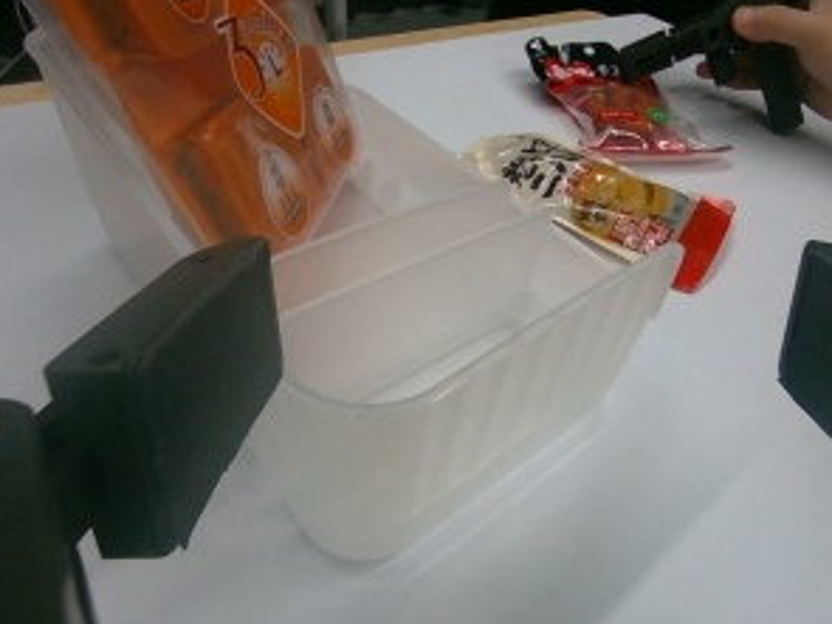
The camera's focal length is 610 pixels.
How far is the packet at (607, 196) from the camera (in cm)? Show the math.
Real size ≈ 15.6 cm
Edges: (490, 138), (717, 252)
Size in pixels = sqrt((717 - 490)^2 + (252 - 138)^2) = 254 px
Depth = focal length * real size / size in pixels = 610 * 15.6 / 254 = 37.5 cm
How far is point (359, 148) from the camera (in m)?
0.312
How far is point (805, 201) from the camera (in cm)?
41.8
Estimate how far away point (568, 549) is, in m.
0.204
